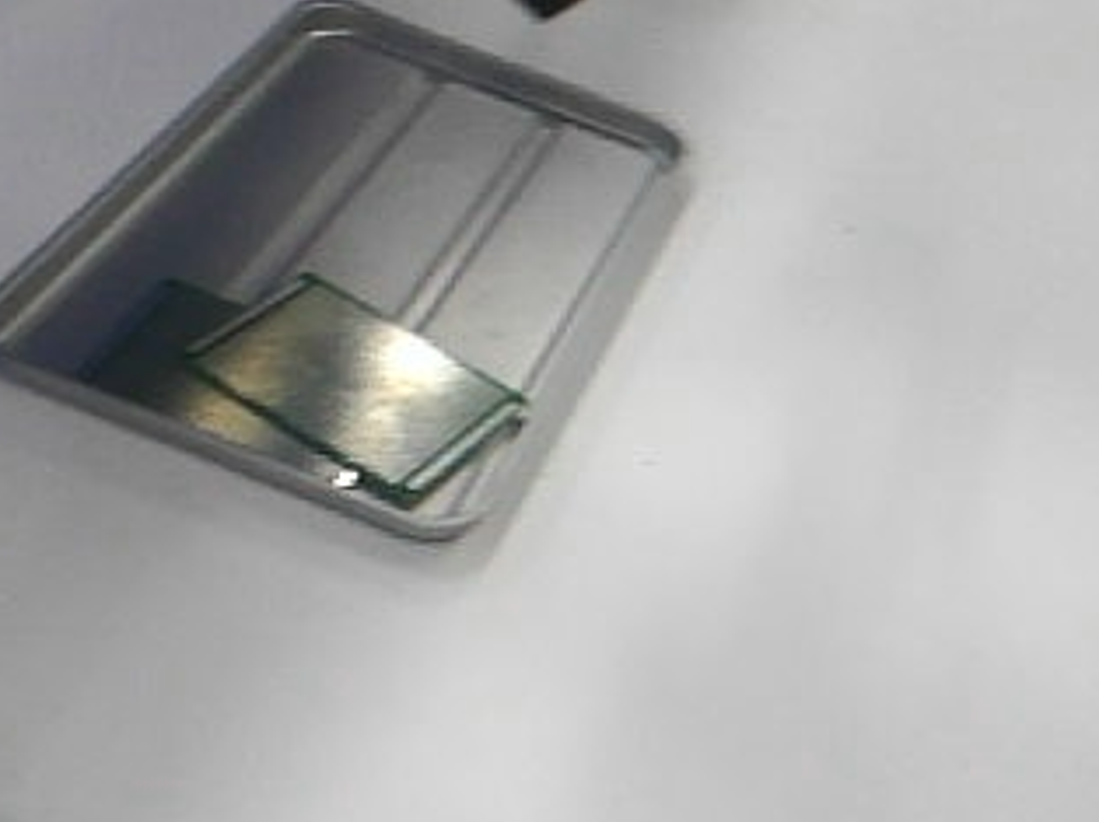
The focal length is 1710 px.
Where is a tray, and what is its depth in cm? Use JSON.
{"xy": [470, 197], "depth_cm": 55.6}
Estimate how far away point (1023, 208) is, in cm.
62.5
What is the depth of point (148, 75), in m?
0.571
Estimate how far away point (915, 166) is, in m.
0.632
